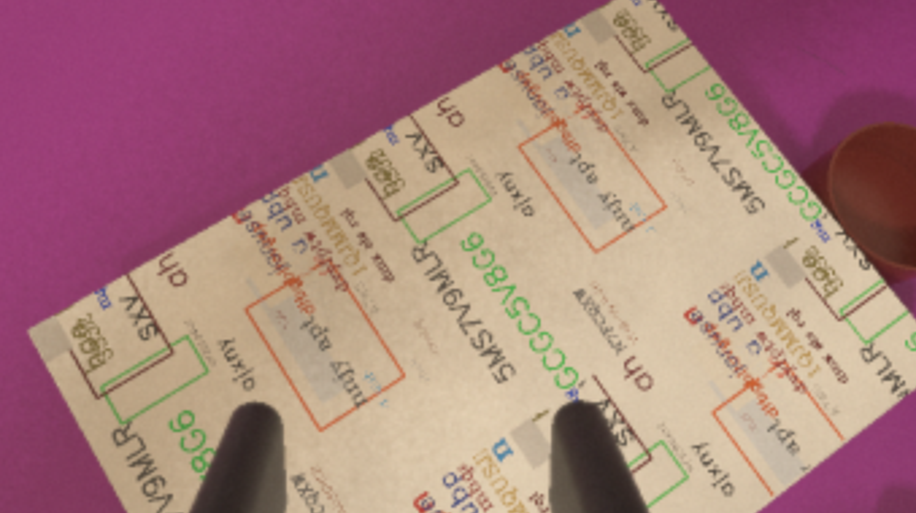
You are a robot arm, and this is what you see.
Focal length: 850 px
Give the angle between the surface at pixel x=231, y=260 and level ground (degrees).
0°

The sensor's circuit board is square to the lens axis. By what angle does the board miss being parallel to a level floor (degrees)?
19°

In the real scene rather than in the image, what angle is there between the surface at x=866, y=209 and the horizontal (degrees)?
0°

